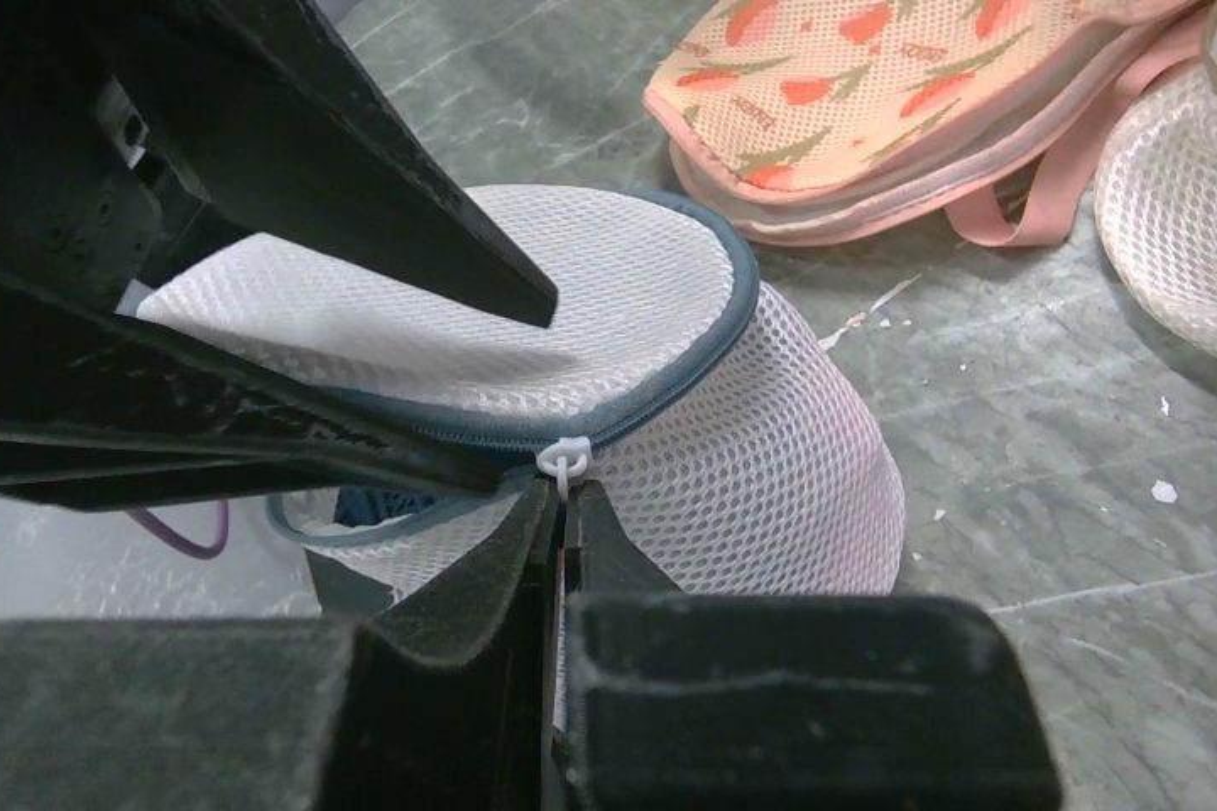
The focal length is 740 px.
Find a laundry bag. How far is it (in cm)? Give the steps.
Position in the image: (851, 114)
Endpoints: (661, 122), (1114, 122)
Apparent span = 1114 − 661 = 453 px
True span ≈ 17.8 cm
Depth = focal length × true span ÷ apparent span = 740 × 17.8 ÷ 453 = 29.1 cm
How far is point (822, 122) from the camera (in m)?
0.319
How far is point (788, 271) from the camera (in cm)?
33.2
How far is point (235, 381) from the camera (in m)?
0.099
